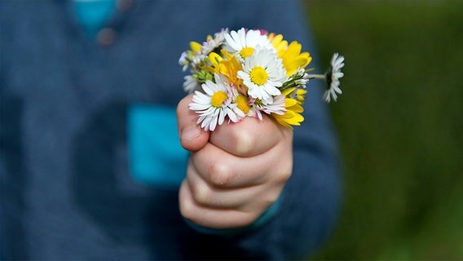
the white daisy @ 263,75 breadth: 2.8 centimetres
